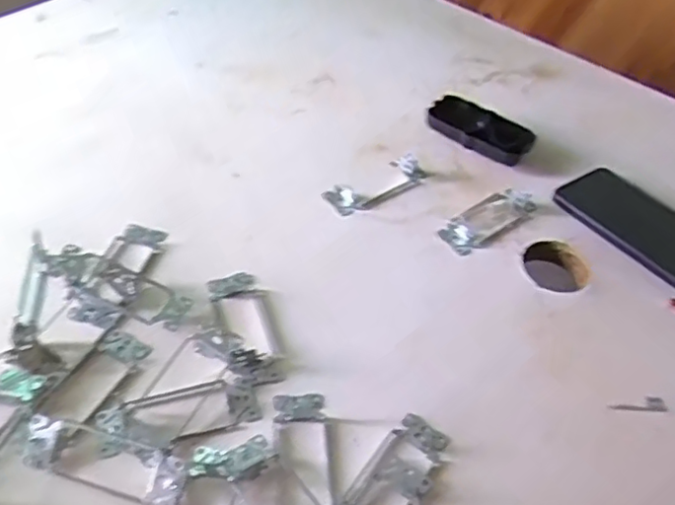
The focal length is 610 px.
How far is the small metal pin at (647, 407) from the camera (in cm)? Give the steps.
Opposite edges: (607, 405), (668, 408)
Real size: about 4.4 cm
Size in the image = sqrt((668 - 607)^2 + (408 - 405)^2) = 61 px
Distance from the camera = focal length * real size / size in the image = 610 * 4.4 / 61 = 44.0 cm
